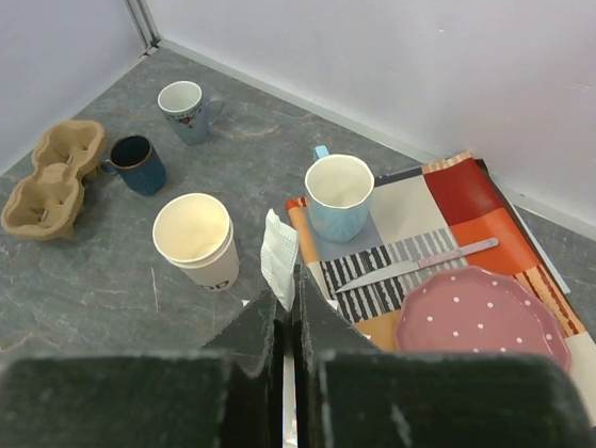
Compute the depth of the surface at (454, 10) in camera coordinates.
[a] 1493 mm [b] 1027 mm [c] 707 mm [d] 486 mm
[d] 486 mm
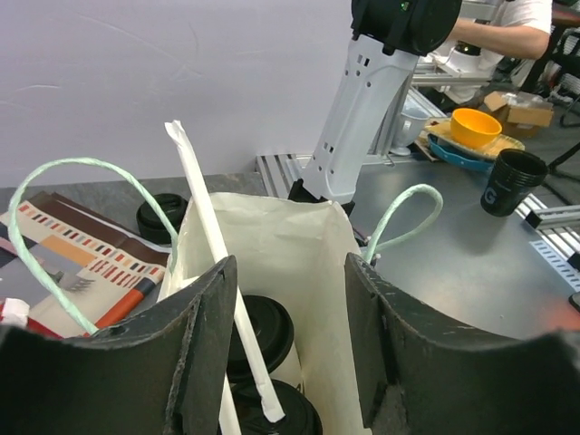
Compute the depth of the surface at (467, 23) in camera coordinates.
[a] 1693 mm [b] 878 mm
[b] 878 mm
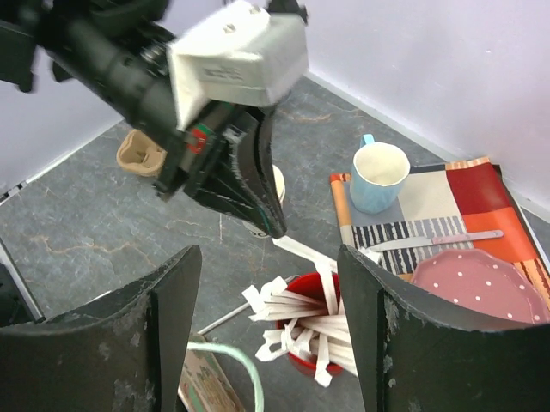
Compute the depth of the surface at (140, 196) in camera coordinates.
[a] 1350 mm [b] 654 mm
[b] 654 mm
